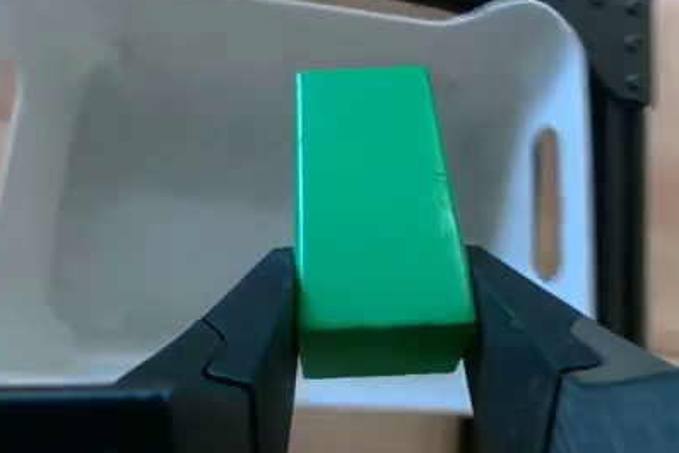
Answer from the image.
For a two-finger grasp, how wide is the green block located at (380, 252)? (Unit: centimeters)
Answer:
2.9 centimeters
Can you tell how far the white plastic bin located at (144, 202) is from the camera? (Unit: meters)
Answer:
0.240 meters
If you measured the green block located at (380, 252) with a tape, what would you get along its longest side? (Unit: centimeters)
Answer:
6.2 centimeters
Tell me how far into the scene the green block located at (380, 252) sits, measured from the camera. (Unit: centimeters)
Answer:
9.9 centimeters
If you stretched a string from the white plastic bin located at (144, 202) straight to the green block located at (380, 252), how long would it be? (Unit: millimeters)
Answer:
165 millimeters
